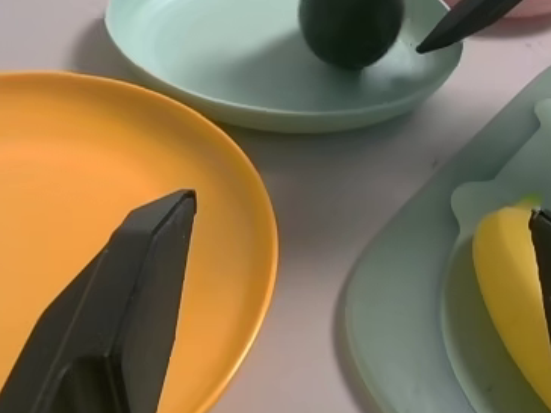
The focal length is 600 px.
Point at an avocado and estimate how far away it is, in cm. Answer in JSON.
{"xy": [353, 6], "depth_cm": 29.7}
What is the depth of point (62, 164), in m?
0.256
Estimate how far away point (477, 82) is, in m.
0.343
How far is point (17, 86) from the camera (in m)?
0.267
